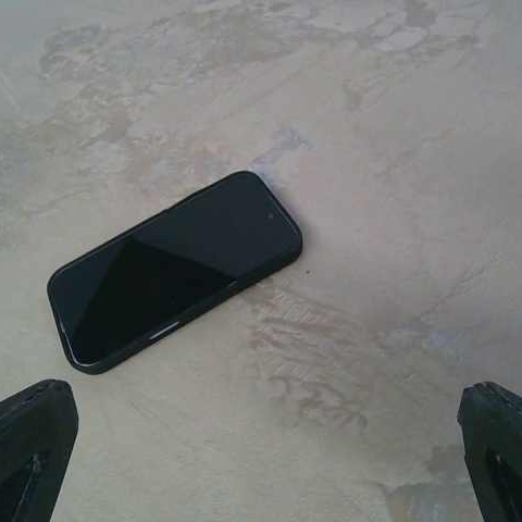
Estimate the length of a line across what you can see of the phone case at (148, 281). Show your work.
Real span ≈ 15.2 cm
Opposite edges: (59, 333), (281, 204)
Span in the image = √((281 − 59)² + (333 − 204)²) = 257 px
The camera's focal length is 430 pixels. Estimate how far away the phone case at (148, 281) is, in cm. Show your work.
Depth = focal length × real span / span in the image = 430 × 15.2 / 257 = 25.4 cm
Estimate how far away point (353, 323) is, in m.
0.236
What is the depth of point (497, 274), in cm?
23.8
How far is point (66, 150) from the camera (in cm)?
33.5
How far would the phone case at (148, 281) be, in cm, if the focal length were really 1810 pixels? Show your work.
Depth = focal length × real span / span in the image = 1810 × 15.2 / 257 = 107.1 cm
